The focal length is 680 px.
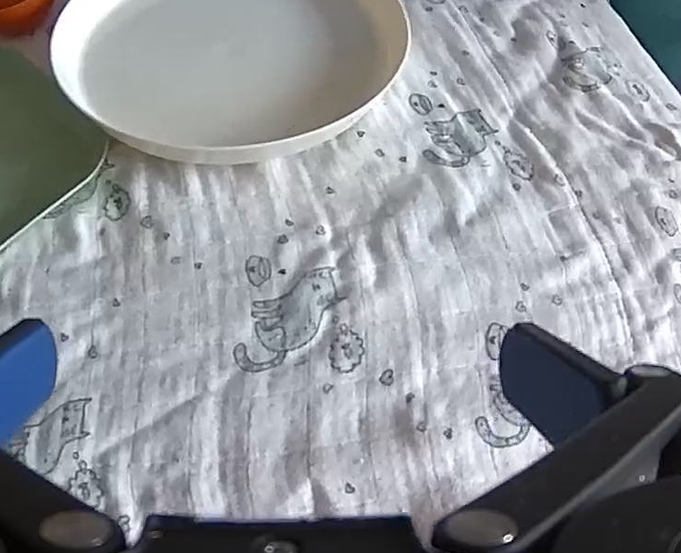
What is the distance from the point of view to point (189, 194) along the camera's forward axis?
308 millimetres

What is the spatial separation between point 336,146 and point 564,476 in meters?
0.271

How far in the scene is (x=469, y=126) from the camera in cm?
33.2

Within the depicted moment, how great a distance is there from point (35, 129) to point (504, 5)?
0.280m

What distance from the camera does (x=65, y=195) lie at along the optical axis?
0.959 ft

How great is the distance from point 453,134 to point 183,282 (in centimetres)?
14.8

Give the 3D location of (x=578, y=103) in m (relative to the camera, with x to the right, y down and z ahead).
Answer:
(0.128, -0.087, 0.342)

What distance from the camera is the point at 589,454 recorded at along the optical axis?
7.3 cm

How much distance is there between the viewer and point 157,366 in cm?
26.5

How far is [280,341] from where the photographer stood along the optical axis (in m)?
0.272

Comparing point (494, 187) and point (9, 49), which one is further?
point (9, 49)

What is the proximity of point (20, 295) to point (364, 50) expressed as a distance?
8.46 inches

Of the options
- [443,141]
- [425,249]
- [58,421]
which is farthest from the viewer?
[443,141]

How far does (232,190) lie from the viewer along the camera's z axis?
31.1 cm

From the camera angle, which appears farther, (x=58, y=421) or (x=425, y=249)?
(x=425, y=249)

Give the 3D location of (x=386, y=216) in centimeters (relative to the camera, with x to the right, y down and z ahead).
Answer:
(2.0, -2.6, 30.1)

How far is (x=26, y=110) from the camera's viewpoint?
0.335 m

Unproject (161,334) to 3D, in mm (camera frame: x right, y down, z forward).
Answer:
(-71, 25, 272)

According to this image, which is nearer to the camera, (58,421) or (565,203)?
(58,421)

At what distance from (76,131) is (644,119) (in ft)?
0.981

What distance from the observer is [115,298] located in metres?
0.279

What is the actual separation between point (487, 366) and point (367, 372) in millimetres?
48

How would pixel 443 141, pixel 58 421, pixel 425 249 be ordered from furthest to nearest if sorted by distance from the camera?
pixel 443 141
pixel 425 249
pixel 58 421
